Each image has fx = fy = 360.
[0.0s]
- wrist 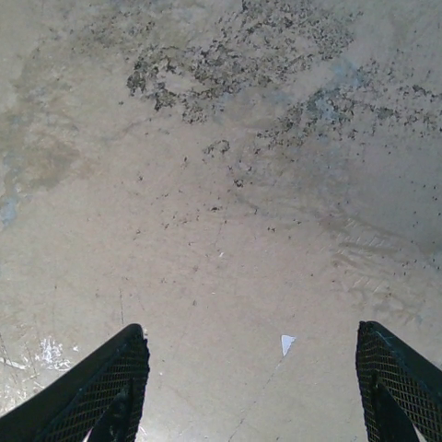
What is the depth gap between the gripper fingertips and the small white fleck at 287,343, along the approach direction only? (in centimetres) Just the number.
11.1
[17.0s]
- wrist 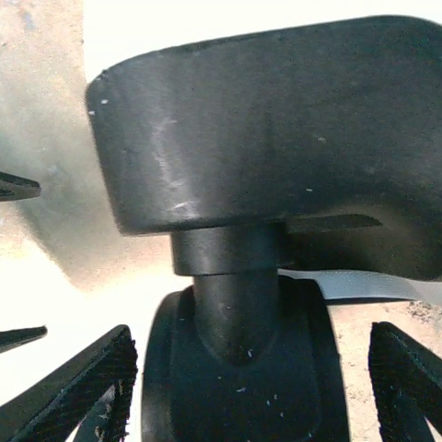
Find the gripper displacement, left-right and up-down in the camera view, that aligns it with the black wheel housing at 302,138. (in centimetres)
right: 0.7, up: 5.8
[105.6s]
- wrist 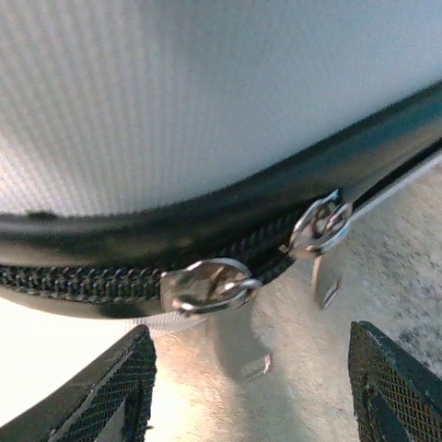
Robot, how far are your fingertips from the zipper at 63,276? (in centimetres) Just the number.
4.9
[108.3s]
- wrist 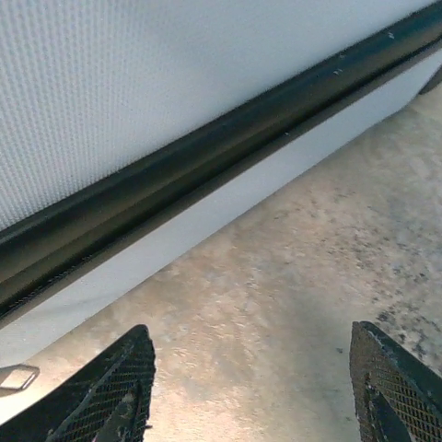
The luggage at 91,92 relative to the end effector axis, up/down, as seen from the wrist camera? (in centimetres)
up: 6.2
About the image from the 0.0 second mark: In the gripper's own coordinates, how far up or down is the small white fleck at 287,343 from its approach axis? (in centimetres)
down: 11.9
